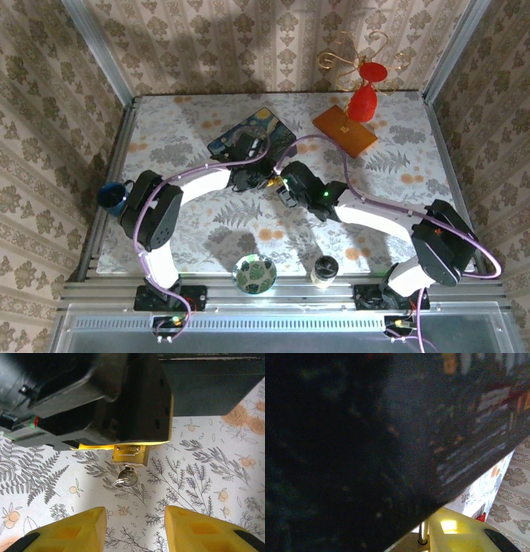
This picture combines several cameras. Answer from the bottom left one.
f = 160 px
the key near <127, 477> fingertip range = 3.7 cm
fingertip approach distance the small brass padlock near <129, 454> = 4.0 cm
